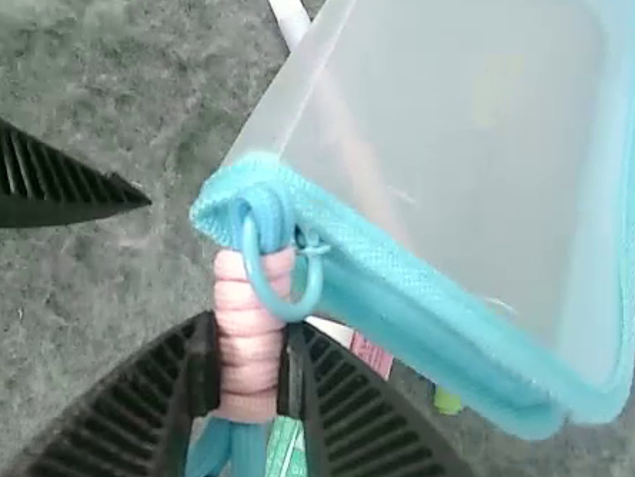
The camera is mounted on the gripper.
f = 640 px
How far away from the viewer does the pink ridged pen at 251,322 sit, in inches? It's roughly 5.2 in from the lens.
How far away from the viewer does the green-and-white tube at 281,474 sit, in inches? It's roughly 9.2 in from the lens.
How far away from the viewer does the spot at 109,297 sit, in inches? It's roughly 9.3 in from the lens.
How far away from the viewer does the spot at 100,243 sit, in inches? It's roughly 9.4 in from the lens.
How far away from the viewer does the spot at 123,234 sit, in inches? It's roughly 9.4 in from the lens.
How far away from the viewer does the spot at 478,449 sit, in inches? It's roughly 10.3 in from the lens.
